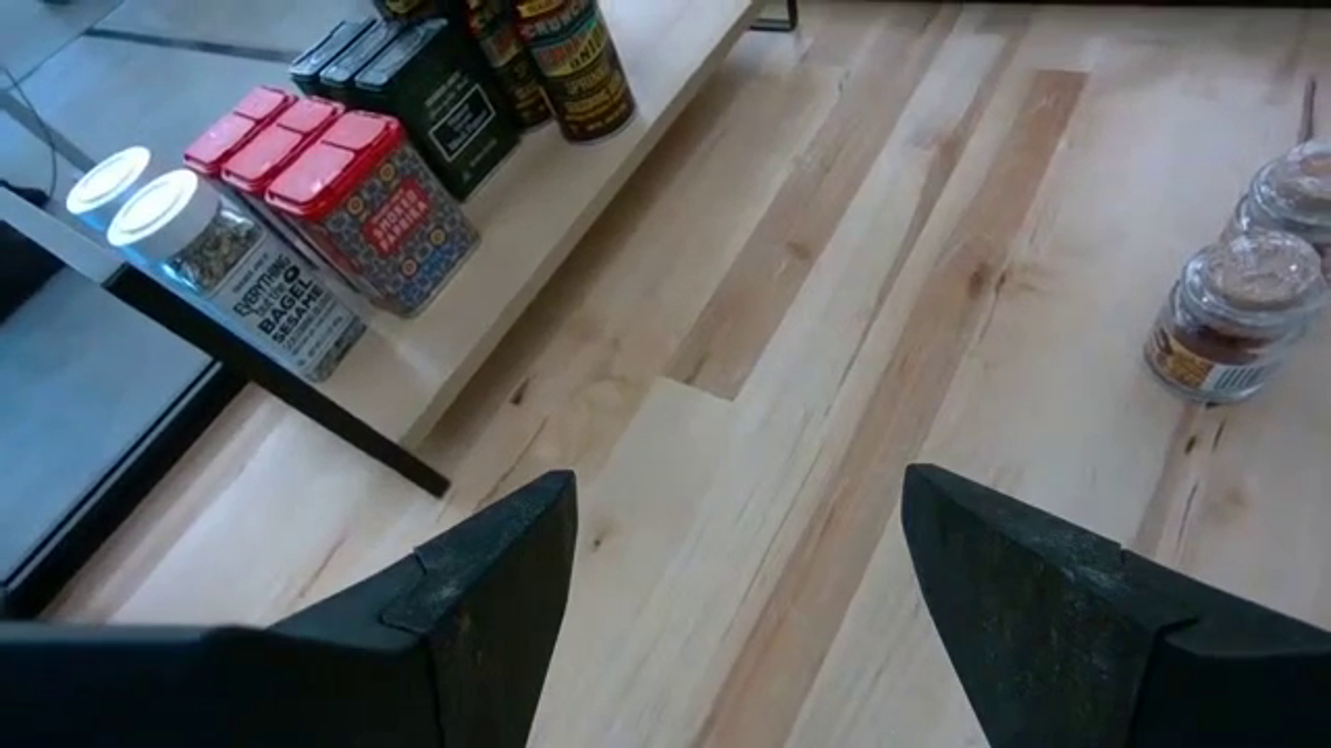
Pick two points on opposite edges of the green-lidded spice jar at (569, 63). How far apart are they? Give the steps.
True span ≈ 4.2 cm
Edge pixels: (541, 76), (611, 44)
Apparent span = √((611 − 541)² + (76 − 44)²) = 77 px
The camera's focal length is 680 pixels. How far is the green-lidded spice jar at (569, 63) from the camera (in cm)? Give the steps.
Distance from the camera = focal length × true span ÷ apparent span = 680 × 4.2 ÷ 77 = 37.1 cm
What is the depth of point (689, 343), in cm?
35.5
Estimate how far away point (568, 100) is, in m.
0.38
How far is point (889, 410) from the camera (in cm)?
30.1
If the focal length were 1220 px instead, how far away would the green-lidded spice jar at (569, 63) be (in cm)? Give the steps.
Distance from the camera = focal length × true span ÷ apparent span = 1220 × 4.2 ÷ 77 = 66.5 cm
